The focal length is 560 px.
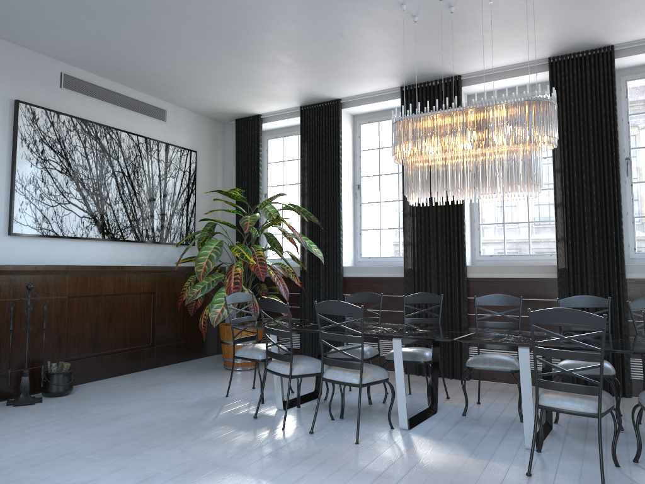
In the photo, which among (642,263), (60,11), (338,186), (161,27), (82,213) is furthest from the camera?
(338,186)

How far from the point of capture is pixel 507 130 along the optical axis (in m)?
3.93

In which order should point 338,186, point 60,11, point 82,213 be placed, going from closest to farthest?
point 60,11 < point 82,213 < point 338,186

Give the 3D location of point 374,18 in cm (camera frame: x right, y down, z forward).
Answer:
(44, -172, 477)

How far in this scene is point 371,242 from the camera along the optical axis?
711 cm

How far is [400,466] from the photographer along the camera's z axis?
3334 mm

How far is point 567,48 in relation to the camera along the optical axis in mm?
5424

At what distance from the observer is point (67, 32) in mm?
5041

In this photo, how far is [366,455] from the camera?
3516 mm

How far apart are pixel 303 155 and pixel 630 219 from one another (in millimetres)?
3797

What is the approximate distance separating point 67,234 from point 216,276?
167cm

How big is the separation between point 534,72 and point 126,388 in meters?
5.26

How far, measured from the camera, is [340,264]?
6.83m

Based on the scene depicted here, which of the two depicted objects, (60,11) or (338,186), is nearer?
(60,11)

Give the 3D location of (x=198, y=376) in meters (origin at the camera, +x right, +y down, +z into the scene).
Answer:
(-1.37, 1.73, 6.16)

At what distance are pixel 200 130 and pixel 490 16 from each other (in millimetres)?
4322

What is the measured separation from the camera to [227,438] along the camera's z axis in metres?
3.88

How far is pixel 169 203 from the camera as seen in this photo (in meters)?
7.04

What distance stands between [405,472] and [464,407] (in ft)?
5.55

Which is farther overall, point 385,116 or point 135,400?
point 385,116

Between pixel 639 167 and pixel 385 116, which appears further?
pixel 385 116

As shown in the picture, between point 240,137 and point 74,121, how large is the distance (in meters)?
2.49

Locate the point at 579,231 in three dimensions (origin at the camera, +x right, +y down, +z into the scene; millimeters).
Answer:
(2500, 117, 5423)
